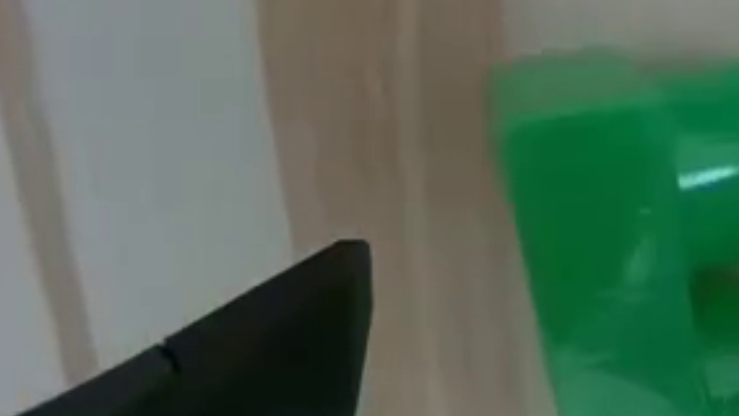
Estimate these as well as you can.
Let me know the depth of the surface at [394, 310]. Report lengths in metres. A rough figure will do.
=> Approx. 0.14 metres
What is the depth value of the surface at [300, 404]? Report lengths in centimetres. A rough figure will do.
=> Approx. 8 centimetres
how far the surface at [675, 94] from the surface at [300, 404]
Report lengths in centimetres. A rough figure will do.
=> Approx. 5 centimetres
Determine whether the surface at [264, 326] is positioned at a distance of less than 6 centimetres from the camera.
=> Nope
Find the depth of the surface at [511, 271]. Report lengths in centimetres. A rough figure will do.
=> Approx. 13 centimetres
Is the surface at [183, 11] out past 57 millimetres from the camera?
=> Yep
